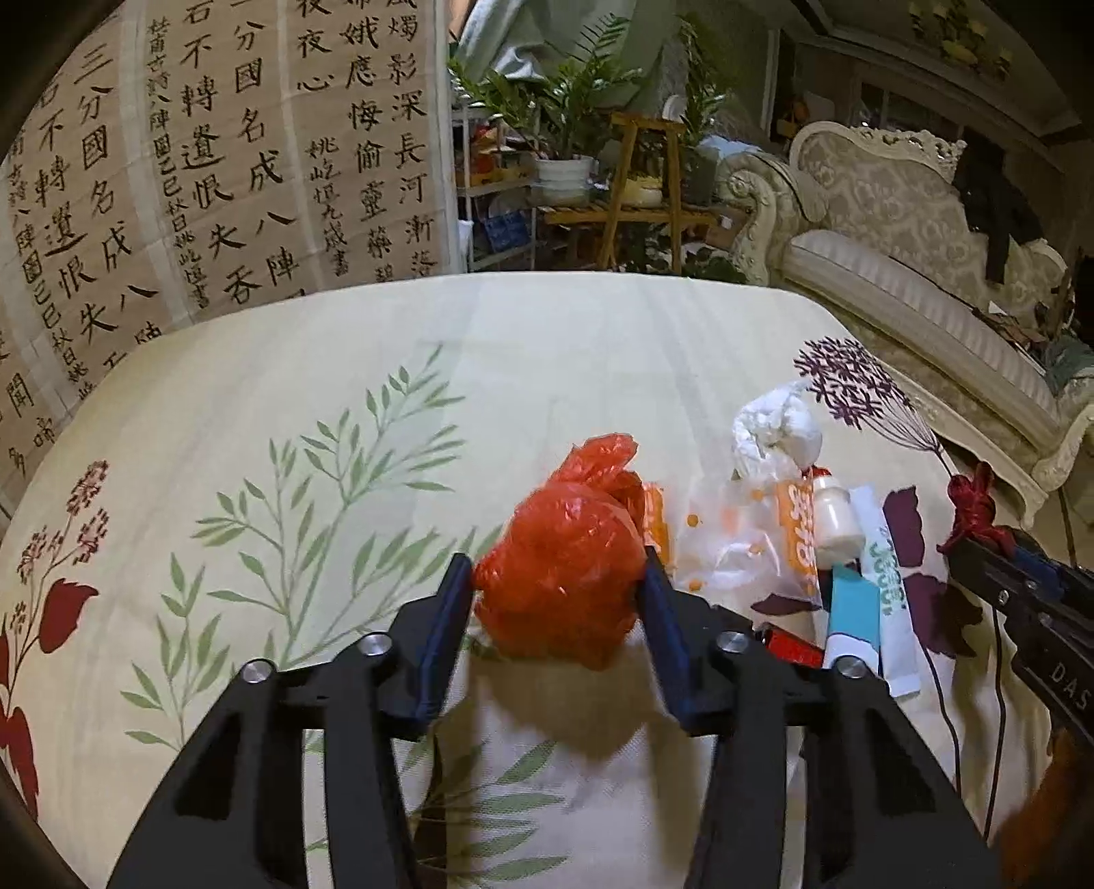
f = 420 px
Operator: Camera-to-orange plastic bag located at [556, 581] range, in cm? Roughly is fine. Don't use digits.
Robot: ten centimetres
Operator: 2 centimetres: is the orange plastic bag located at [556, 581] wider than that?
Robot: yes
